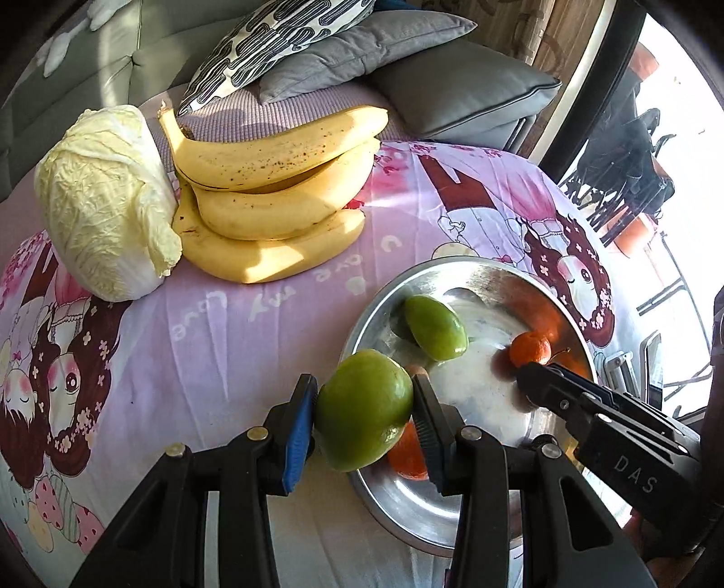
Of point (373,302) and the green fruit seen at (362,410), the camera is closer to the green fruit seen at (362,410).
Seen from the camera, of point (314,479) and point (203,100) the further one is point (203,100).
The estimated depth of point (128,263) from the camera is 141mm.
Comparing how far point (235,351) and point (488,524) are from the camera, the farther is point (235,351).
